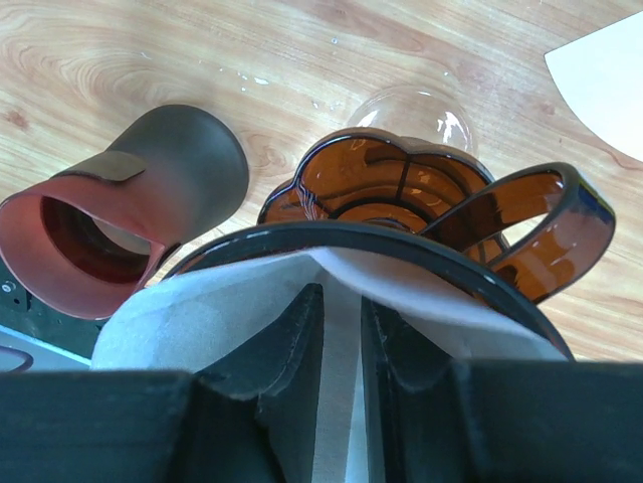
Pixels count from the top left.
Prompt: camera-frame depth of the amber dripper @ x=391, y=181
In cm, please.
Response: 13.8

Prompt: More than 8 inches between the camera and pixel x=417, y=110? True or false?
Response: True.

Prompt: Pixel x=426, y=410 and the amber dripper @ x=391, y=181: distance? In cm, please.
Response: 10.1

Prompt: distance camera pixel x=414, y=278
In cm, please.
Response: 8.9

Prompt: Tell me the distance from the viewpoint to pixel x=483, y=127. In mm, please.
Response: 261

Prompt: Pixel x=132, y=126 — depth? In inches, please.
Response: 11.0

